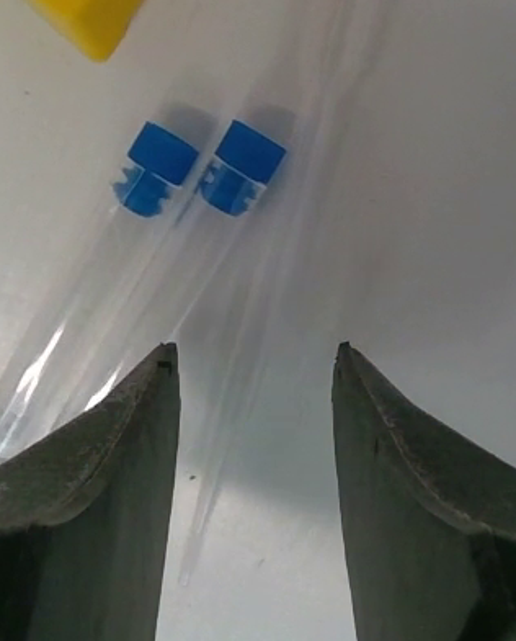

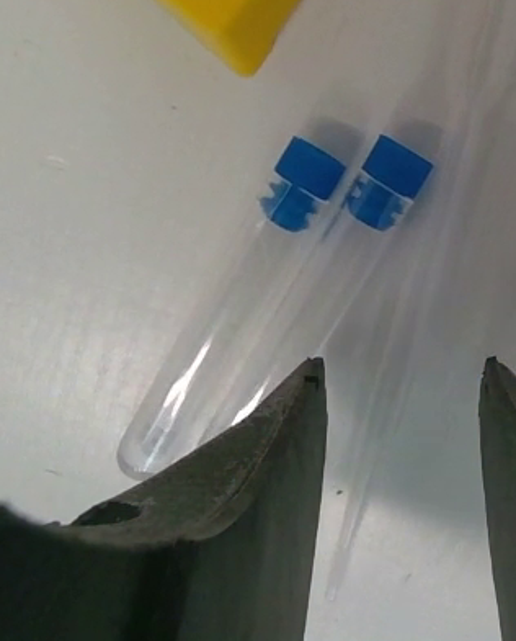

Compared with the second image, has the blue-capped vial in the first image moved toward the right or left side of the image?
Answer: left
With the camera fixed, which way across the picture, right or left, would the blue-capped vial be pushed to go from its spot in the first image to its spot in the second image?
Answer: right
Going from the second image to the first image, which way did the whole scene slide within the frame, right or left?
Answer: left
